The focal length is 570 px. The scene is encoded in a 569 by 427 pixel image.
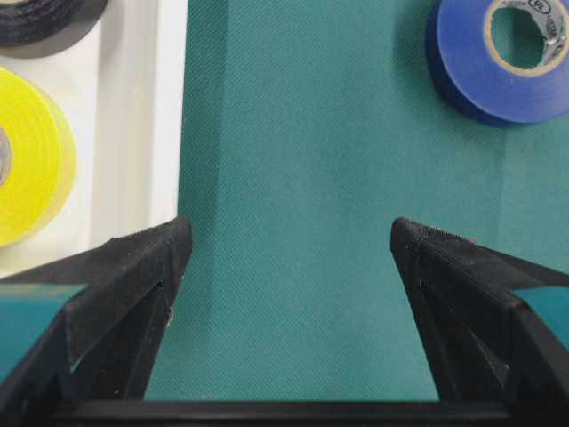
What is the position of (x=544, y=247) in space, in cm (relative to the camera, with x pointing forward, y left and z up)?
(24.6, -11.7, -1.7)

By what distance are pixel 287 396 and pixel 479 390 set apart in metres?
0.134

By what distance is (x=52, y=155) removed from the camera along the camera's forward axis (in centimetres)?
21.8

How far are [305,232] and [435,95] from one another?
3.22 inches

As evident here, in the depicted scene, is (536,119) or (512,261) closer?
(512,261)

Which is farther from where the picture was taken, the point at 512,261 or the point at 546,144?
the point at 546,144

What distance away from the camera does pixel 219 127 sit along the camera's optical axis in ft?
0.786

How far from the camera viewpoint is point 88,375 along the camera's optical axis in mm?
124

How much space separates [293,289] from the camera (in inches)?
9.48

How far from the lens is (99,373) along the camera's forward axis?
0.128 metres

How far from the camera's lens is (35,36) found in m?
0.216

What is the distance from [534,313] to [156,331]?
0.289 feet

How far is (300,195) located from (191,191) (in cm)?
4.6

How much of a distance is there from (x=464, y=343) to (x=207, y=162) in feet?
0.467

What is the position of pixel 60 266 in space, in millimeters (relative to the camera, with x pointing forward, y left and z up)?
(118, 45, -12)

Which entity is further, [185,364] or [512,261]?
[185,364]

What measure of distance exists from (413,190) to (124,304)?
6.18 inches

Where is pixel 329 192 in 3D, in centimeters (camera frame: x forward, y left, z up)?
(24.2, -2.3, 0.7)

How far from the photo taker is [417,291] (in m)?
0.143

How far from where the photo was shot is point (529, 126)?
0.806ft

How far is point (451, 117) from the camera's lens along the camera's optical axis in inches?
9.64
